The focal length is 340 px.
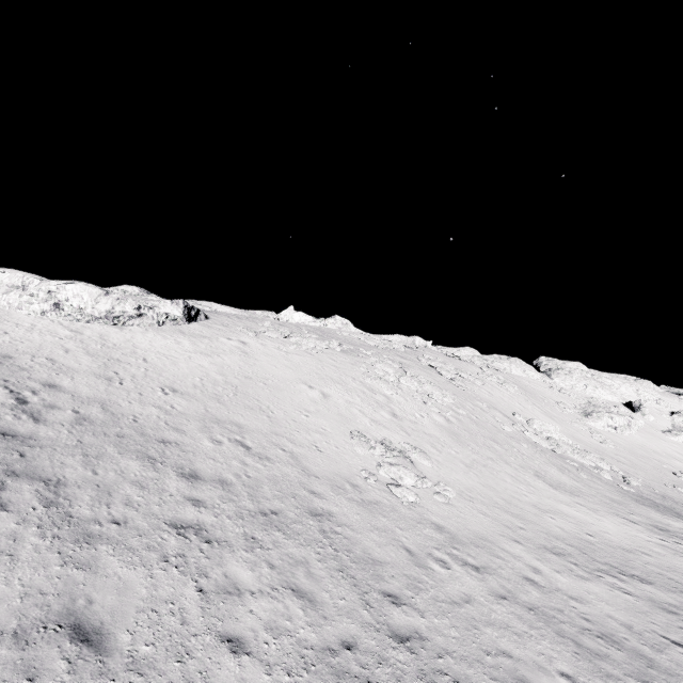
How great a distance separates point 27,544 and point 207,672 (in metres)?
4.33

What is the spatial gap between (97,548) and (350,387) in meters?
17.7

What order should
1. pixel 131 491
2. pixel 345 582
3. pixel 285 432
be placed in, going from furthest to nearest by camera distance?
pixel 285 432 > pixel 131 491 > pixel 345 582

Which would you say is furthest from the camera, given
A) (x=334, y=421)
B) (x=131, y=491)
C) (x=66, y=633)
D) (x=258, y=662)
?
(x=334, y=421)

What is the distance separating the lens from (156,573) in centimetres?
708

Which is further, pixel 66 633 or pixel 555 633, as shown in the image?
pixel 555 633

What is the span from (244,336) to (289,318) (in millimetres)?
16257

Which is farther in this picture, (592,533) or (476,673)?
(592,533)

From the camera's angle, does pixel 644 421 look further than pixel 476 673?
Yes

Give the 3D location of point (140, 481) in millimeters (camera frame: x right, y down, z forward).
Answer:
(-5720, 3991, 9711)

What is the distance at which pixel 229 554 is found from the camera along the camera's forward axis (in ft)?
27.3

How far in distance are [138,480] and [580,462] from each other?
30.2m

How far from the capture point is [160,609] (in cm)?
636

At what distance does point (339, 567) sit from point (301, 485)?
11.9 ft

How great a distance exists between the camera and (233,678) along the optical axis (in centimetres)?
568

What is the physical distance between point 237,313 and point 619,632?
37.1 m

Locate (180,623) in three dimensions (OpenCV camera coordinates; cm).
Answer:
(-294, 517, 625)

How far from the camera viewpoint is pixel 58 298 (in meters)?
21.5

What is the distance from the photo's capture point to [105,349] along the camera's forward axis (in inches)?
747

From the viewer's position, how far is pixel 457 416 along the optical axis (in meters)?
25.1

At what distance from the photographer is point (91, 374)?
15.4 m

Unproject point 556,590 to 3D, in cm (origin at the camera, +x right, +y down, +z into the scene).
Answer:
(696, 807, 1105)

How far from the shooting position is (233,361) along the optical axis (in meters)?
22.6
